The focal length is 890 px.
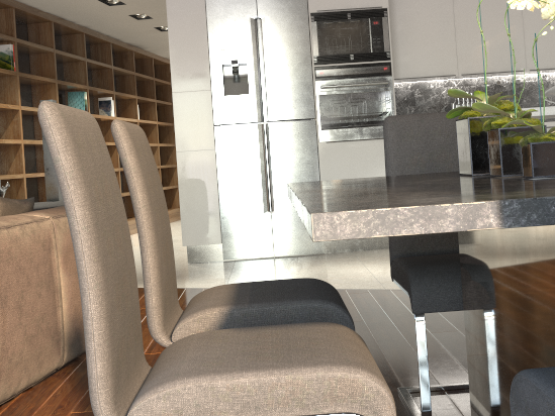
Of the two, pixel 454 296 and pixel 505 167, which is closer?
pixel 505 167

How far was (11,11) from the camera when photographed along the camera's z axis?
8.26 m

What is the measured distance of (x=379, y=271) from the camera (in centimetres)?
630

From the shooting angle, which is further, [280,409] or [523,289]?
[523,289]

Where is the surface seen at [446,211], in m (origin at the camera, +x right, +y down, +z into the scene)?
(0.23, 0.00, 1.23)

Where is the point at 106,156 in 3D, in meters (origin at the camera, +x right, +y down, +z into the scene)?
(-0.34, -0.10, 1.78)

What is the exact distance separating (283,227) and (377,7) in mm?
2053

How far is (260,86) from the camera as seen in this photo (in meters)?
7.61

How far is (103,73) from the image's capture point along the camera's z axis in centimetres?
1102

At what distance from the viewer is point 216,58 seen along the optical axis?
755cm

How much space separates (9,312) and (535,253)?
2145mm

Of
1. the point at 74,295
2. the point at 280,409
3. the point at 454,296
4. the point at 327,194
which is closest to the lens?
the point at 280,409

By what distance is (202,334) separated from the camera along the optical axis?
1862mm

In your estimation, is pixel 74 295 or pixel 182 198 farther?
pixel 182 198

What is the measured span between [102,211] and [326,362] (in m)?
0.47

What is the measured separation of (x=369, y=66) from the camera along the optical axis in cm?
757

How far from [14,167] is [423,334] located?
6.46 metres

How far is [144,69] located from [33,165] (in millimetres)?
3972

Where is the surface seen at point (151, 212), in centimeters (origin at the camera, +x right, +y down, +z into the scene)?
(-31, 1, 221)

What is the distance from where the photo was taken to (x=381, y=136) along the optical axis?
7.59 m

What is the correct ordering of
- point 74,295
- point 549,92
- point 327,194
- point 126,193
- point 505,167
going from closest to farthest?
point 327,194, point 505,167, point 74,295, point 549,92, point 126,193

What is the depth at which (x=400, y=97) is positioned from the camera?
8.15 meters

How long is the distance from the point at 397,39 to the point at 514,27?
1.05 m
